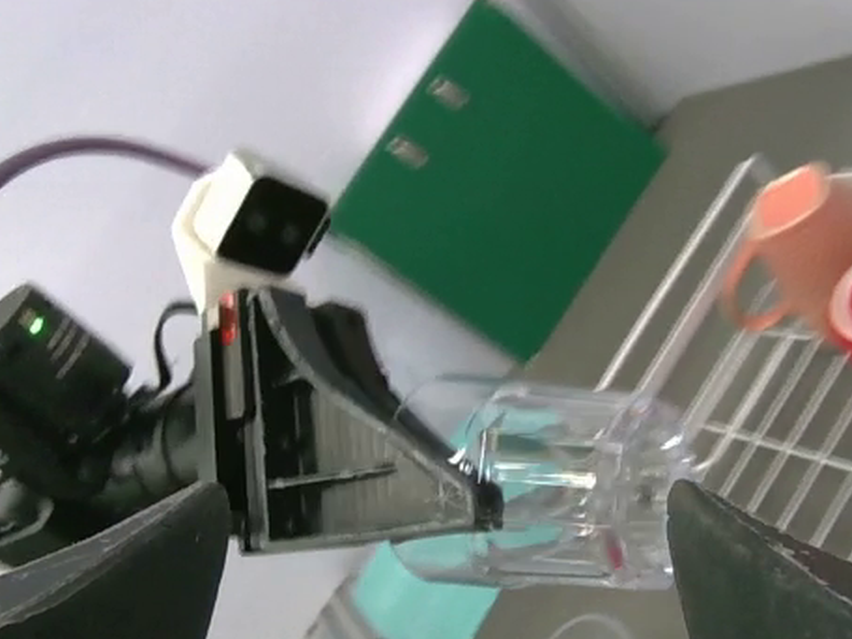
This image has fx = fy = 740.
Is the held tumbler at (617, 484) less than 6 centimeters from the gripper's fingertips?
no
